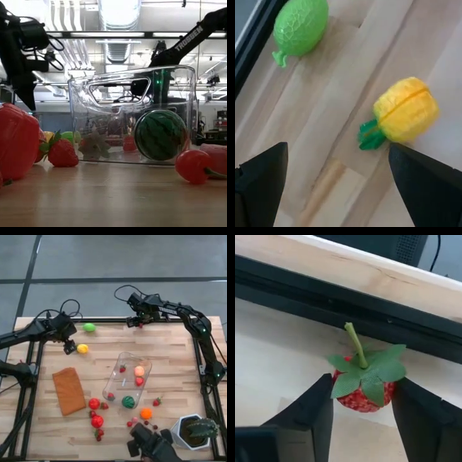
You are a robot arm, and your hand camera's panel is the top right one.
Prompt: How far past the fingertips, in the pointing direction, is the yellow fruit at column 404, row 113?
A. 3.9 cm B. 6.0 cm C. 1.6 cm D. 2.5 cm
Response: B

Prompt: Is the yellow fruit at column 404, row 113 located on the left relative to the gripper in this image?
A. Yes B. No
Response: B

